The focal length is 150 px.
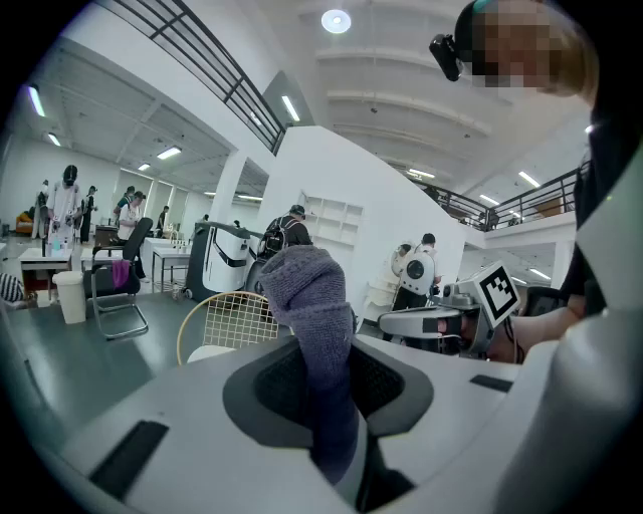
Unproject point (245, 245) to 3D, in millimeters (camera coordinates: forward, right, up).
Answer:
(1967, -1076, 184)

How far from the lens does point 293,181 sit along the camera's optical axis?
278.3cm

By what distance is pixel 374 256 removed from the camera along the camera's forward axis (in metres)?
2.388

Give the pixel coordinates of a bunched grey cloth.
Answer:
(313, 322)

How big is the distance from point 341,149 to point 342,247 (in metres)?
1.931

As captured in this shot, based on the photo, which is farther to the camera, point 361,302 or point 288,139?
point 288,139

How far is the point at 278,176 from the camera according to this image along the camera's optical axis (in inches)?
115.04

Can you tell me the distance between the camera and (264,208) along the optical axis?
117.95 inches

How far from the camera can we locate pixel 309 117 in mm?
3875

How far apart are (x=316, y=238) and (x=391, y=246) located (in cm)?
124.1

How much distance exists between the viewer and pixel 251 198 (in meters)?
4.984

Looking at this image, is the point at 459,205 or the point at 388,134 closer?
the point at 459,205

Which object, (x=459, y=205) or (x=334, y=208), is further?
(x=459, y=205)

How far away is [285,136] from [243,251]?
2970 mm

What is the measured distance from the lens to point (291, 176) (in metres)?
2.806

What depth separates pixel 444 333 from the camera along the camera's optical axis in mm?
160

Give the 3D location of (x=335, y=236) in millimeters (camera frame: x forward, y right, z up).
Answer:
(2502, 198, 372)

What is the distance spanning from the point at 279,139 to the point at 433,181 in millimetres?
6410
